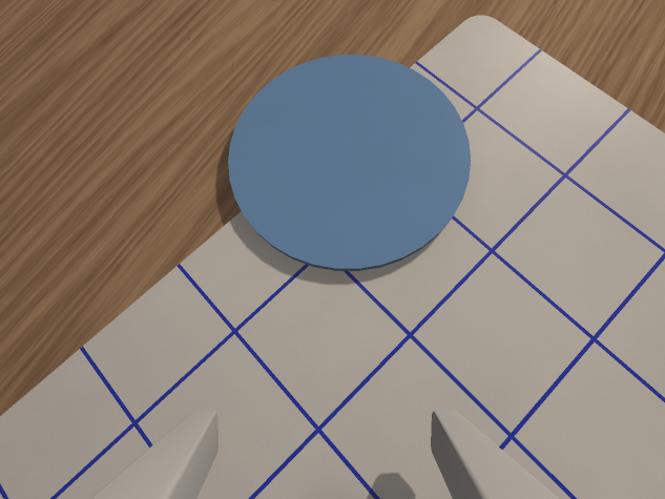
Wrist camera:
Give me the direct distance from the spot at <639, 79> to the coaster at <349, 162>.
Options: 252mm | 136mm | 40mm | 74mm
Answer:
136mm
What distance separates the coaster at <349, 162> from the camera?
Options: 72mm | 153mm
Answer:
153mm
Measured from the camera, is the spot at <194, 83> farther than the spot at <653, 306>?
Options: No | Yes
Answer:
Yes
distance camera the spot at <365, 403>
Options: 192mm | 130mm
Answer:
130mm
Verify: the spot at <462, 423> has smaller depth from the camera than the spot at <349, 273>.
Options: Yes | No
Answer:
Yes
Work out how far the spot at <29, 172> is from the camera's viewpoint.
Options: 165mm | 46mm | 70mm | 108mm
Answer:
165mm
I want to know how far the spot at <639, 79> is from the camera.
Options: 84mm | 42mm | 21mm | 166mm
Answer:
166mm
